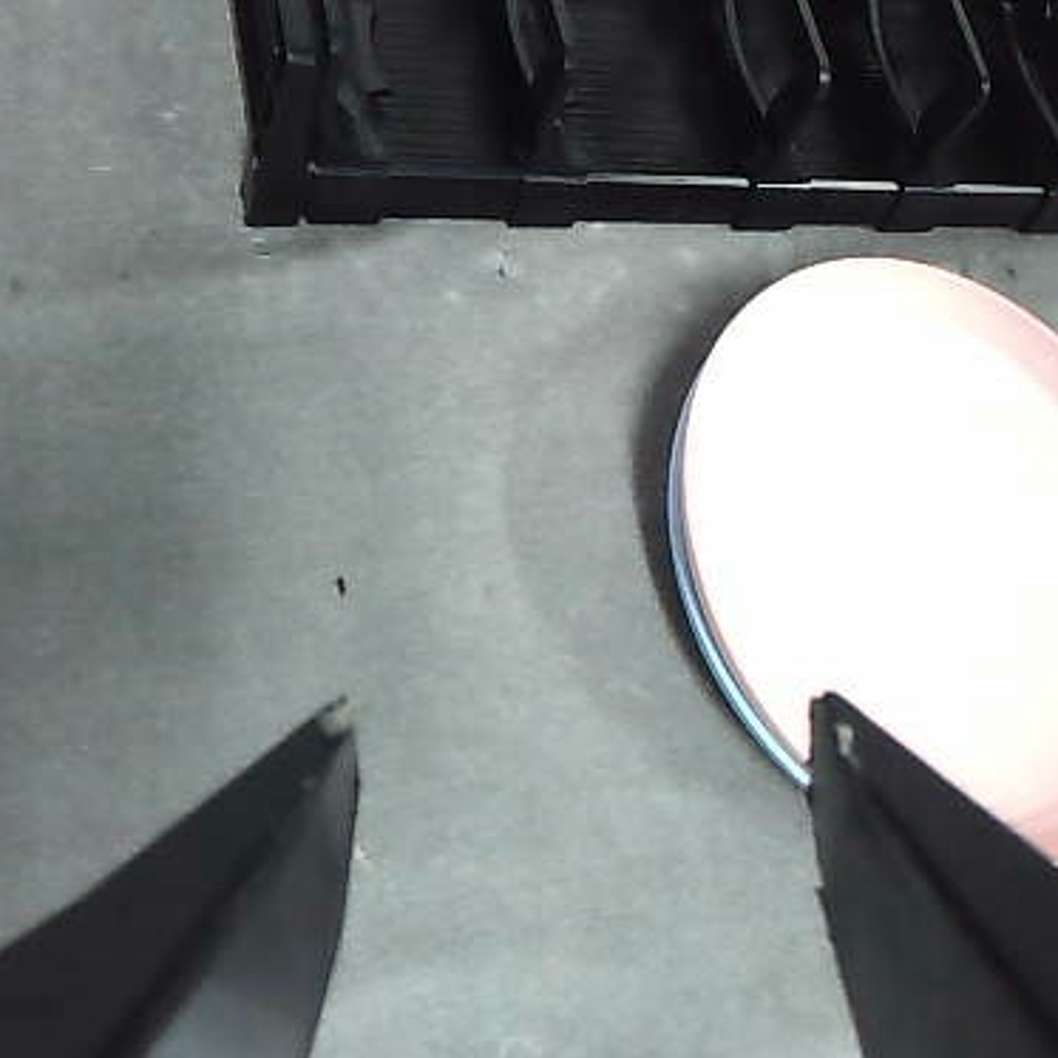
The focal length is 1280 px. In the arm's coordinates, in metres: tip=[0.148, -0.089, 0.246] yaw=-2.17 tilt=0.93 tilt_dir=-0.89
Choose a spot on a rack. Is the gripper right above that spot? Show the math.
Rack: at (736, 60)
Spot straight below the gripper: (260, 1000)
Error right in the picture ~ 0.124 m
Error up in the picture ~ 0.305 m
Picture right, in the arm's axes = (cos(yaw), sin(yaw)) = (cos(-2.17), sin(-2.17)) = (-0.564, -0.826)
Picture up, in the arm's axes = (-sin(yaw), cos(yaw)) = (0.826, -0.564)
Move = error right * picture right + error up * picture up = 0.124 * (-0.564, -0.826) + 0.305 * (0.826, -0.564) = (0.182, -0.274) m
Target = tip + move = (0.148, -0.089) + (0.182, -0.274) = (0.330, -0.363) m
Length of the move = sqrt(0.182**2 + (-0.274)**2) = 0.329 m
Lined up (within 0.02 m)? 0.329 >= 0.02, so no
